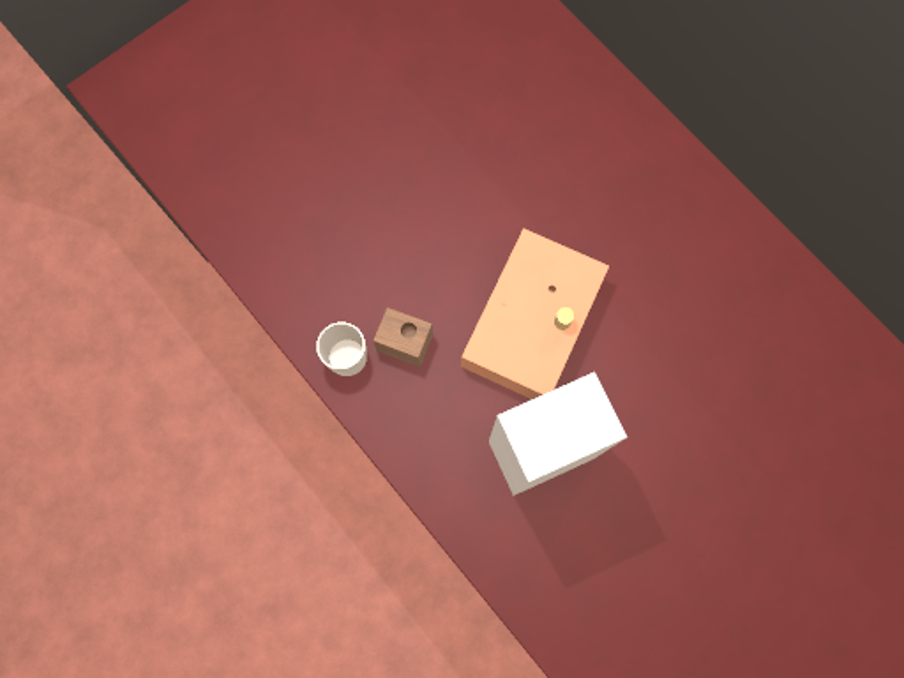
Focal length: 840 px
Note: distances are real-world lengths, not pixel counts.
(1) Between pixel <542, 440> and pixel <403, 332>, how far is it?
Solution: 0.29m.
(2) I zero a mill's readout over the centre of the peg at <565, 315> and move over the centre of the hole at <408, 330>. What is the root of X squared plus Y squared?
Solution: 0.19m.
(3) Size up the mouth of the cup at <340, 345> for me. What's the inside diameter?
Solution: 0.05m.
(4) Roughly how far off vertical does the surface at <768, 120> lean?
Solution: 0 degrees.
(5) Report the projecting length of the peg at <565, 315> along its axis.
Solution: 0.03m.
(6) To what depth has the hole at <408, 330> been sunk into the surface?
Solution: 0.02m.
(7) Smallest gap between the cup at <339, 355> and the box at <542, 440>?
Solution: 0.18m.
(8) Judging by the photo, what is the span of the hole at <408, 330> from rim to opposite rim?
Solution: 0.02m.
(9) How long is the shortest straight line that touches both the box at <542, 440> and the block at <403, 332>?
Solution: 0.13m.
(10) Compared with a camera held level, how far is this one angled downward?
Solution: 76 degrees.
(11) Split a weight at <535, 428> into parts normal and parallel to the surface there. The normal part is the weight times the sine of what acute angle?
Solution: 90 degrees.
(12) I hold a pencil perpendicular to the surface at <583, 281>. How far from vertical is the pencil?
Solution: 0 degrees.
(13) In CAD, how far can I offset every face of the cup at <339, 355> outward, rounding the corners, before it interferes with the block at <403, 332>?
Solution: 0.01m.
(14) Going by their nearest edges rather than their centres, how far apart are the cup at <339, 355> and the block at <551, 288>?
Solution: 0.12m.
